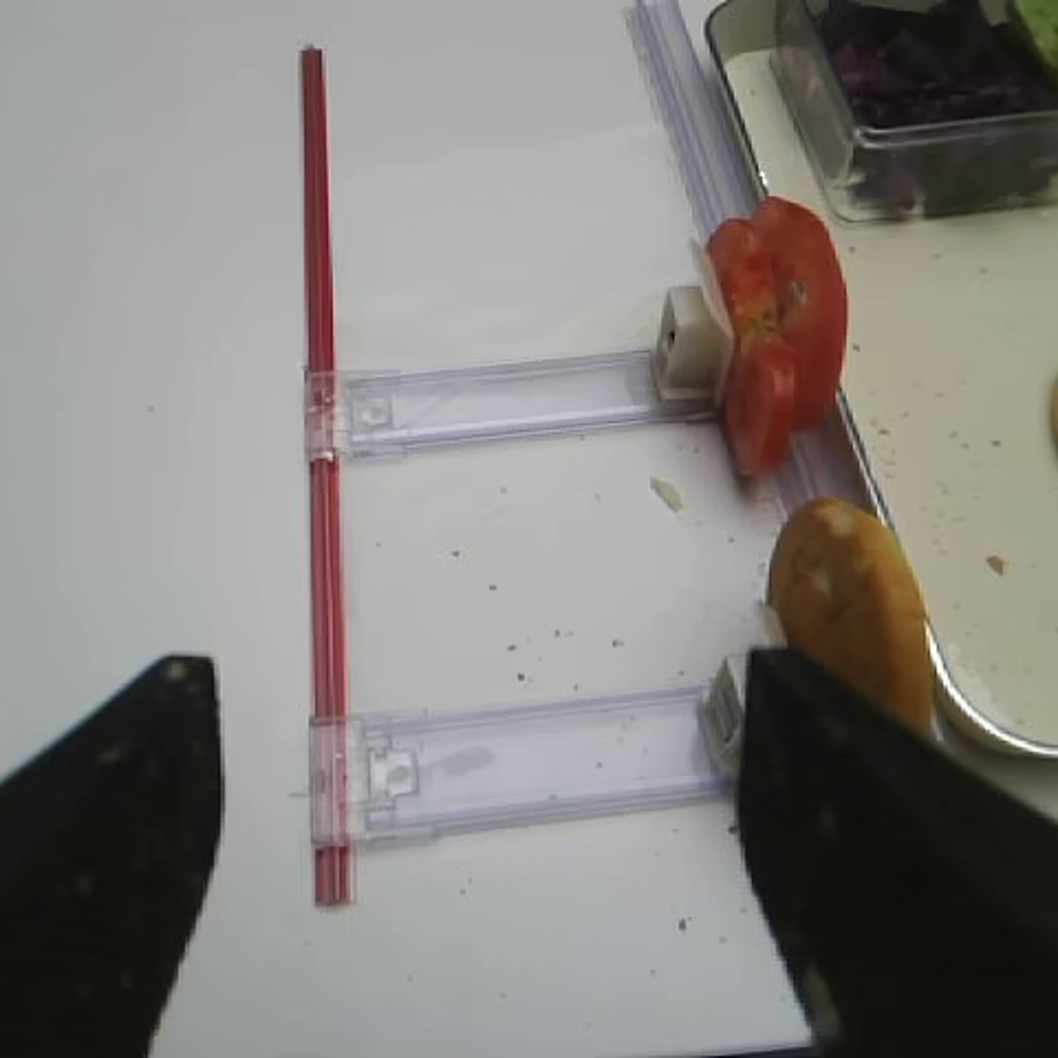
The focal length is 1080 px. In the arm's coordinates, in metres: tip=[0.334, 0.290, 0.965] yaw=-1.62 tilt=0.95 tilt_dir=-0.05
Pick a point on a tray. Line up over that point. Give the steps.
Tray: at (1052, 605)
Where the gripper would land: (479, 1004)
Offset right in the image ≈ 0.188 m
Offset up in the image ≈ 0.114 m
Image right, in the arm's axes = (cos(yaw), sin(yaw)) = (cos(-1.62), sin(-1.62)) = (-0.049, -0.999)
Image up, in the arm's axes = (-sin(yaw), cos(yaw)) = (0.999, -0.049)
Move = offset right × image right + offset up × image up = 0.188 × (-0.049, -0.999) + 0.114 × (0.999, -0.049) = (0.105, -0.193) m
Target = tip + move = (0.334, 0.290) + (0.105, -0.193) = (0.439, 0.097) m
Length of the move = √(0.105² + (-0.193)²) = 0.220 m
Lined up before moving (within 0.02 m)? 0.220 ≥ 0.02, so no
